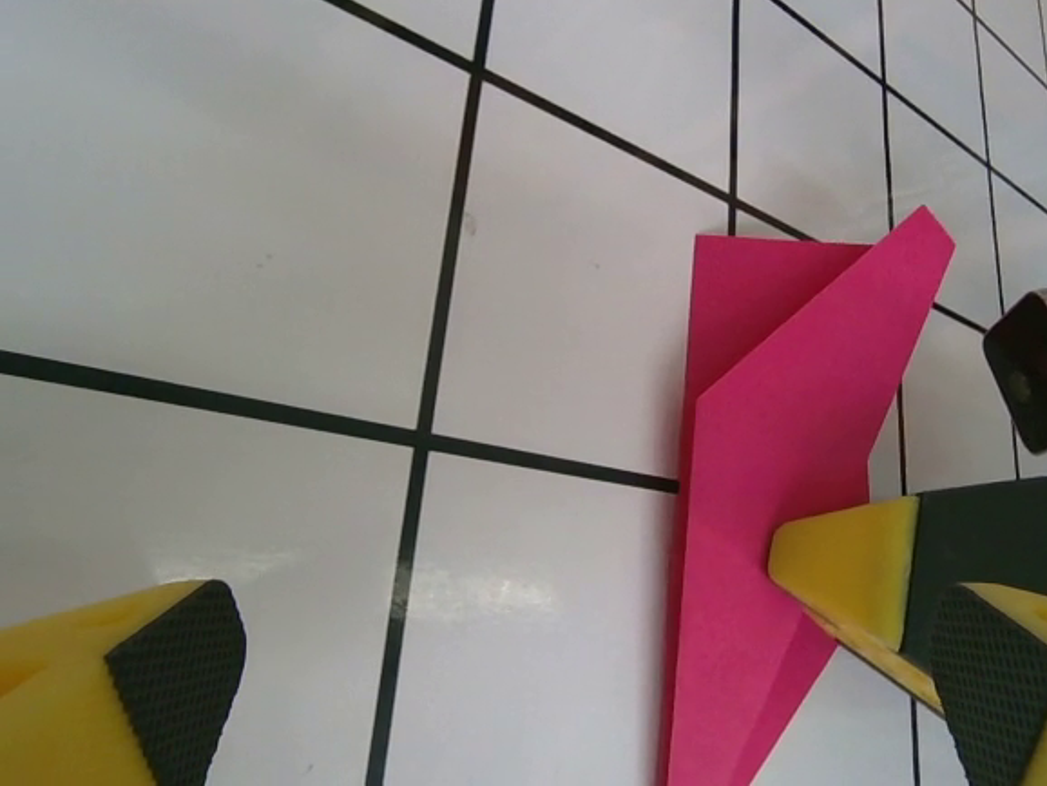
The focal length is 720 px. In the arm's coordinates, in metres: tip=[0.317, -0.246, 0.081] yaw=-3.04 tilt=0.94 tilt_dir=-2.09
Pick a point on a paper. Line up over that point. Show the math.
Paper: at (803, 328)
Going straight down, the gripper lands at: (370, 588)
Offset right in the picture ≈ 0.109 m
Offset up in the picture ≈ 0.068 m
Picture right, in the arm's axes = (cos(yaw), sin(yaw)) = (cos(-3.04), sin(-3.04)) = (-0.995, -0.101)
Picture up, in the arm's axes = (-sin(yaw), cos(yaw)) = (0.101, -0.995)
Move = offset right × picture right + offset up × picture up = 0.109 × (-0.995, -0.101) + 0.068 × (0.101, -0.995) = (-0.102, -0.079) m
Goal = tip + move = (0.317, -0.246) + (-0.102, -0.079) = (0.215, -0.325) m
Length of the move = √((-0.102)² + (-0.079)²) = 0.129 m
Lined up before the move (within 0.02 m)? 0.129 ≥ 0.02, so no
